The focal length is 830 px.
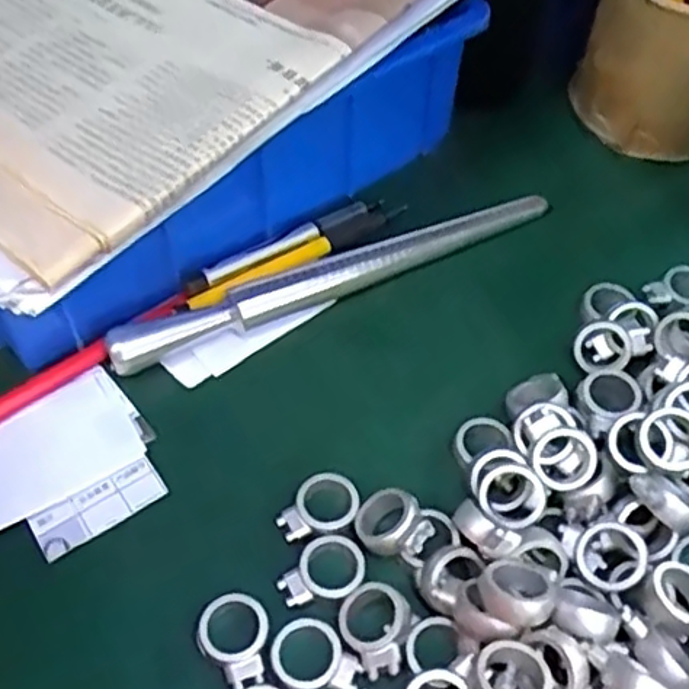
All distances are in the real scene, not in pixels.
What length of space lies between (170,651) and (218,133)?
0.197 metres

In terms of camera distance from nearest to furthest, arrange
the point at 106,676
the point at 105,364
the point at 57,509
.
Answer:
the point at 106,676 → the point at 57,509 → the point at 105,364

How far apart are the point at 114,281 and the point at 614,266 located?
0.250 m

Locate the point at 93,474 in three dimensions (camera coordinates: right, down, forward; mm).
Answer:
(-108, 56, 352)

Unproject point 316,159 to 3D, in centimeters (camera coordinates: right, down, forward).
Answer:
(-1.4, -9.1, 40.5)

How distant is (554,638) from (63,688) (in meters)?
0.176

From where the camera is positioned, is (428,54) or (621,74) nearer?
(428,54)

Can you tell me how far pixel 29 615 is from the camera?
1.034 feet

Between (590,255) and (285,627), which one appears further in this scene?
(590,255)

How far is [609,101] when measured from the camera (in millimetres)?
471

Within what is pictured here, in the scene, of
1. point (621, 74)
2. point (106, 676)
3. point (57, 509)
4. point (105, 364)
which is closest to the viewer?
point (106, 676)

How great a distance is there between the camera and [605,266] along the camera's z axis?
16.71 inches

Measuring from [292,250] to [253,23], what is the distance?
110mm

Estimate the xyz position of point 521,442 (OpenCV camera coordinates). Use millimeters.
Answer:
(74, 41, 346)

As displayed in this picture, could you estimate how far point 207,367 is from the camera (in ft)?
1.295

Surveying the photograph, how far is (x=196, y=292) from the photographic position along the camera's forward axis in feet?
1.325

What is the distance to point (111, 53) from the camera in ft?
1.282

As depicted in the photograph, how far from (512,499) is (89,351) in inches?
8.09

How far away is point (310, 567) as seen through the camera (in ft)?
1.068

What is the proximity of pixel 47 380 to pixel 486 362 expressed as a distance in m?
0.205

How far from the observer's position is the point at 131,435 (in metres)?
0.367

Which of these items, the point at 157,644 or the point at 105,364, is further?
the point at 105,364

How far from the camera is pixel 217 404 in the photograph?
38.5 cm
